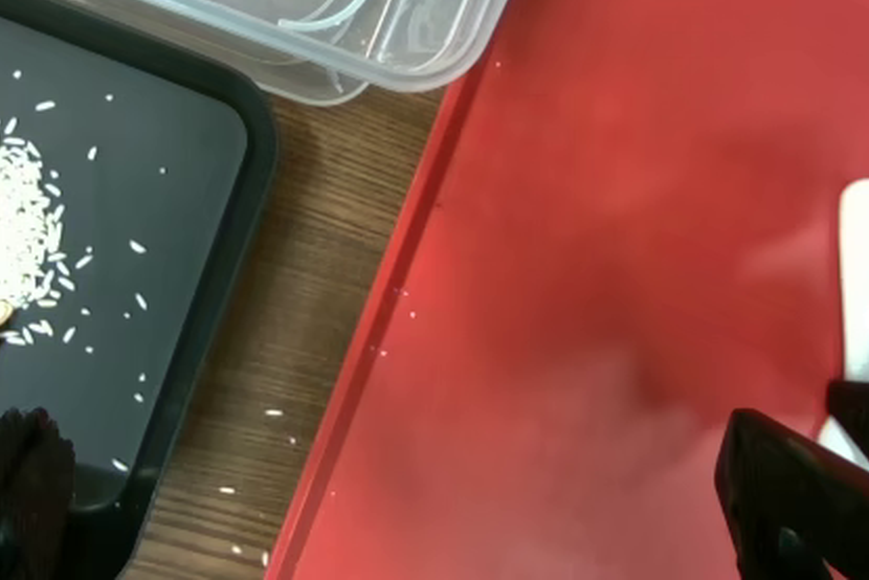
Measured only along the gripper's pointing direction, how far away from the fingertips is the black tray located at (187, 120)?
a. 0.167 m b. 0.307 m
-> a. 0.167 m
Where does the black tray sit laterally compared with the fingertips?
a. left: 0.076 m b. right: 0.076 m
-> a. left: 0.076 m
